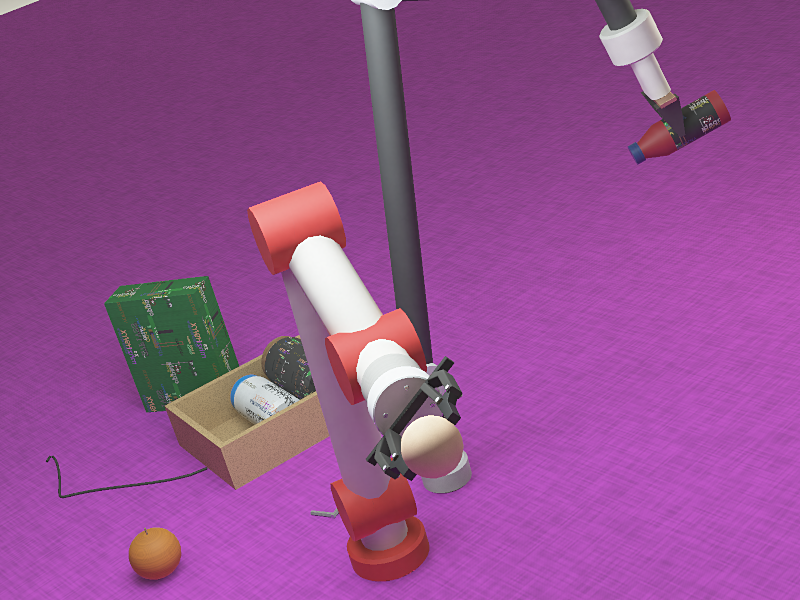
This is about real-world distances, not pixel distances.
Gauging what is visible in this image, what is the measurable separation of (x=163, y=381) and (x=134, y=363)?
0.185 feet

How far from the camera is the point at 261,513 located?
183.9 cm

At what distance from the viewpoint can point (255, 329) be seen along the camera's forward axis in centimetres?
238.4

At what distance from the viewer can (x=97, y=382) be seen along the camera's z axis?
7.706ft

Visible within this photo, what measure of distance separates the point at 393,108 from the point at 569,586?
24.00 inches

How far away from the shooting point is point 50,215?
327.7cm

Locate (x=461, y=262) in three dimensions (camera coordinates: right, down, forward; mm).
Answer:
(115, -70, 2423)

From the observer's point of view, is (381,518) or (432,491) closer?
(381,518)

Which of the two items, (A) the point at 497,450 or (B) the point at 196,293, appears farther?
(B) the point at 196,293

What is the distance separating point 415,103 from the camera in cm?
336.0

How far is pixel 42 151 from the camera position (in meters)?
3.834

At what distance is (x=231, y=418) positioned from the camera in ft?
6.890

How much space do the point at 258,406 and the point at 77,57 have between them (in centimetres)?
325.8

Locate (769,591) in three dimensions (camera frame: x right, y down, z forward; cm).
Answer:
(41.3, 32.6, 144.9)

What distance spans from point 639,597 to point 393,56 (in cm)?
69.7

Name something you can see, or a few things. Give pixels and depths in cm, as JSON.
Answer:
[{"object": "box", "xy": [171, 337], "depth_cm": 210.5}, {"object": "ball", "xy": [431, 447], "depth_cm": 115.9}]

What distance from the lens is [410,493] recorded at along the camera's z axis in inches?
63.25

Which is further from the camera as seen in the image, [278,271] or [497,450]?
[497,450]
